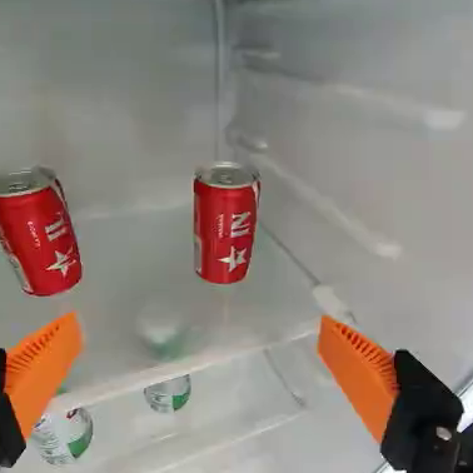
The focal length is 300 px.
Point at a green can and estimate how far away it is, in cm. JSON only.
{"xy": [168, 396], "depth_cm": 34.3}
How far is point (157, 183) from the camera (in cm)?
42.0
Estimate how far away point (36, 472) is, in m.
0.303
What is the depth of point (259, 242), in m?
0.369
